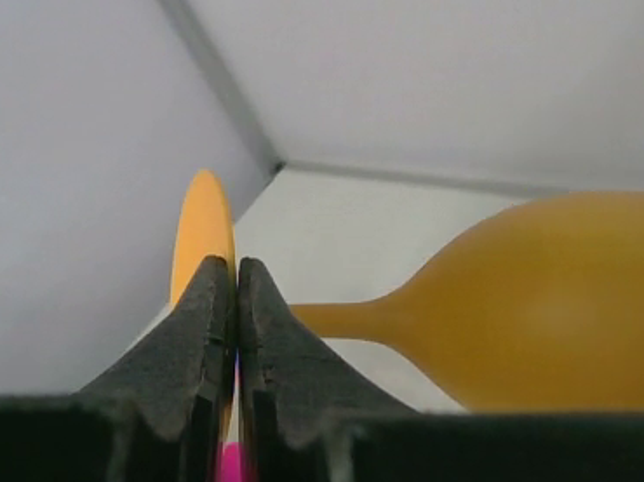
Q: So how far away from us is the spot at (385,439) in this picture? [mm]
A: The photo places the spot at (385,439) at a depth of 35 mm.
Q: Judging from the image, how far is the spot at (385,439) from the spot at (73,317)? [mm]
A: The direct distance between the spot at (385,439) and the spot at (73,317) works out to 998 mm.
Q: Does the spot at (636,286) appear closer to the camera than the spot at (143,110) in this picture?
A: yes
